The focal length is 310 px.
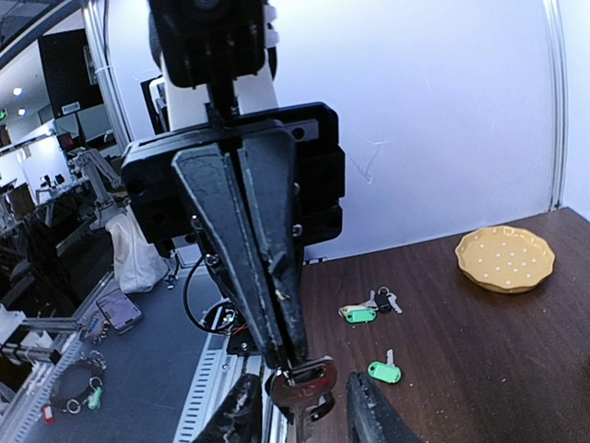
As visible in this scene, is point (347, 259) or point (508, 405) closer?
point (508, 405)

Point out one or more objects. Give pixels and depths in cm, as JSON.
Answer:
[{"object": "held key", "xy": [300, 380], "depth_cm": 8.4}]

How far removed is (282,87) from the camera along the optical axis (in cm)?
58.4

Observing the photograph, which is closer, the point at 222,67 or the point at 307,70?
the point at 222,67

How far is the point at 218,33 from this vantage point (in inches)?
3.32

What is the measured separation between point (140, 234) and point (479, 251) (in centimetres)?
74.3

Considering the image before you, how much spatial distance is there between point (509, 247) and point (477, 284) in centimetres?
12.4

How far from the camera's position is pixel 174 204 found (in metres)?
0.13

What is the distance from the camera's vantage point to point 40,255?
149.9 centimetres

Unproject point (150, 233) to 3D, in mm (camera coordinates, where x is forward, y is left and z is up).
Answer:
(133, 68, -6)

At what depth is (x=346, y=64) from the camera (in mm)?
558

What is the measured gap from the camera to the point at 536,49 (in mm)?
499

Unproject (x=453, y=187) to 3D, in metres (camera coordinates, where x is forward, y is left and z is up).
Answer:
(0.656, -0.352, 0.071)

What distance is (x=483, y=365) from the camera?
13.34 inches

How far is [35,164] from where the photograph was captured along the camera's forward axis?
2833mm

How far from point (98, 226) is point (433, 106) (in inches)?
51.60

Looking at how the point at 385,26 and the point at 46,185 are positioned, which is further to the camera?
the point at 46,185

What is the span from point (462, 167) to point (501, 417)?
526 millimetres
